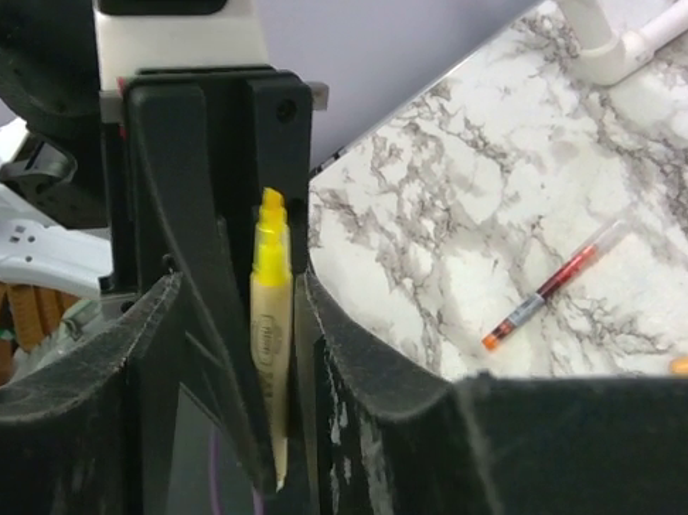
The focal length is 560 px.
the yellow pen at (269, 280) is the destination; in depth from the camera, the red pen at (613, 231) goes closer
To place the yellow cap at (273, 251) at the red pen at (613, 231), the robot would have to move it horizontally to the right in the image.
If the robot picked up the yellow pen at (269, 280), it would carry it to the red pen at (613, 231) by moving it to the right in the frame.
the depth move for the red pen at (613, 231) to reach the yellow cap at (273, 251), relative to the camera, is closer
